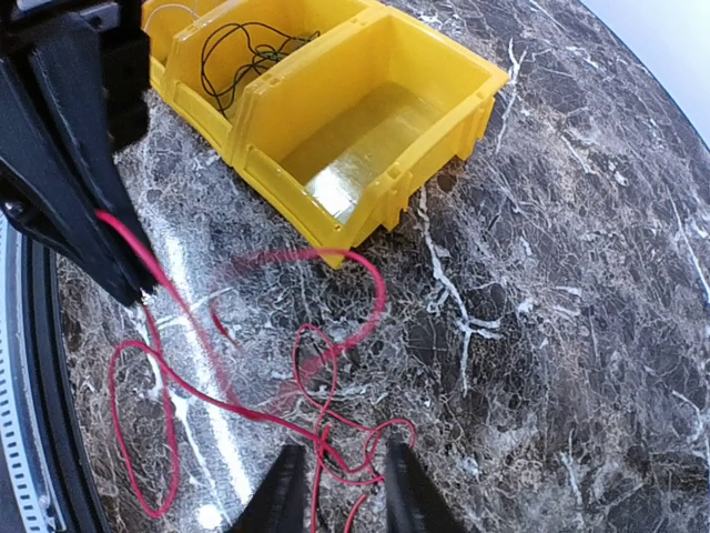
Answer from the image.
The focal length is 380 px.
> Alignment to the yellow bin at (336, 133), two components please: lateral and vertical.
About 0.8 cm left and 5.6 cm up.
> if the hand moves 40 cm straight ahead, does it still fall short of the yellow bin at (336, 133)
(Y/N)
N
